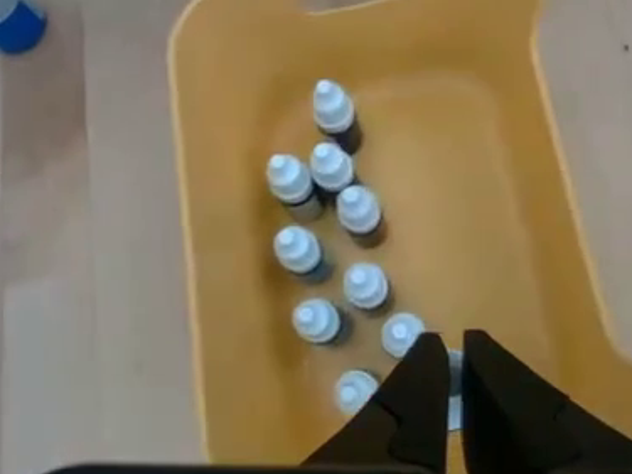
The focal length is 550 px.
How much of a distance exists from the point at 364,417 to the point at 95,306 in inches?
9.63

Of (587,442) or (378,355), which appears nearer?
(587,442)

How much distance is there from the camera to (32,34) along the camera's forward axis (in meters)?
0.334

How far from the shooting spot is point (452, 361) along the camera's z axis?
0.090 metres

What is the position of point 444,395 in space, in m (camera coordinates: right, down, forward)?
(0.018, 0.022, 0.075)

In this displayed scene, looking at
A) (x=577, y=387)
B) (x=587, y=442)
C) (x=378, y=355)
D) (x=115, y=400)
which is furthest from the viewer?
(x=115, y=400)

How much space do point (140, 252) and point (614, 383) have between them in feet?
0.743

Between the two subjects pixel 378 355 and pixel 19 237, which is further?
pixel 19 237

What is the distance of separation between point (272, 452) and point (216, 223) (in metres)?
0.086

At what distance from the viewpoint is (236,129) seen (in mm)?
246

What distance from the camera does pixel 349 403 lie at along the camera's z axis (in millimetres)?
200

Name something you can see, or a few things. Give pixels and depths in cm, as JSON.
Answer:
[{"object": "yellow bin", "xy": [563, 260], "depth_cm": 23.1}]

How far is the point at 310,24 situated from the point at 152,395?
0.601 feet

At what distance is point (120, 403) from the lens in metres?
0.268

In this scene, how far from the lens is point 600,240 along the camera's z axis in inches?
9.51

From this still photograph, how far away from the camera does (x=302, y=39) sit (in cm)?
24.9

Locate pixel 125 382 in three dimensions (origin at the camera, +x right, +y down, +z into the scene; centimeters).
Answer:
(-8.9, 6.9, 27.1)

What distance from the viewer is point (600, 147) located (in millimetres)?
255
